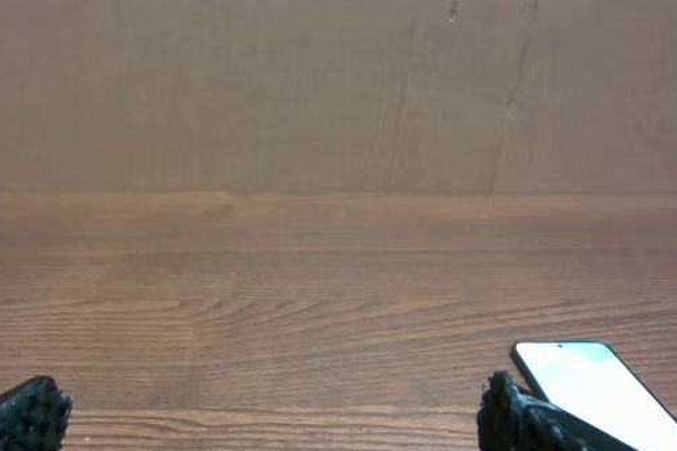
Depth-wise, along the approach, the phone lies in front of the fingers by 17.7 cm.
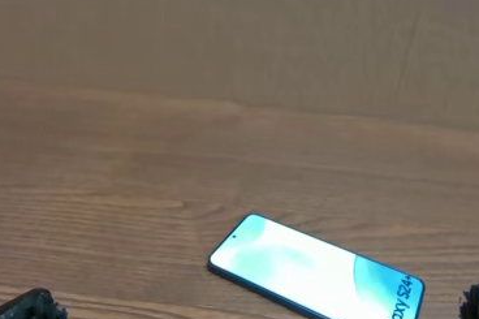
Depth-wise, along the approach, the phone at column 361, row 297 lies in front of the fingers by 16.6 cm.
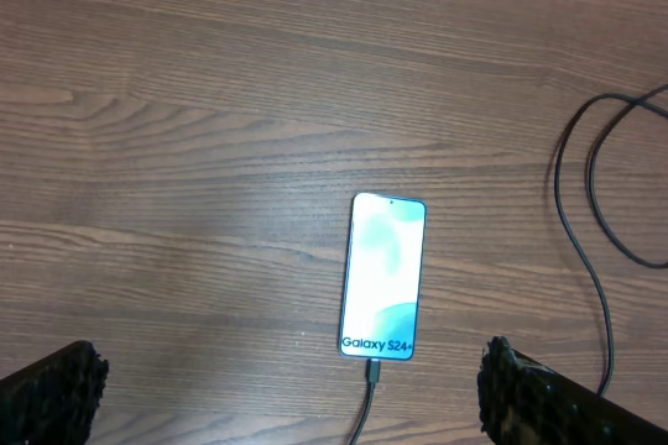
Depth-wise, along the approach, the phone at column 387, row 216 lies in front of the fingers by 29.1 cm.
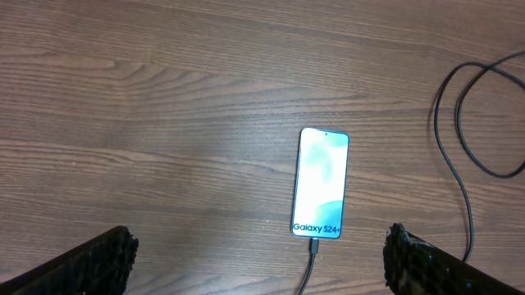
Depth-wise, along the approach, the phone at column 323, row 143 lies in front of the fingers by 29.1 cm.
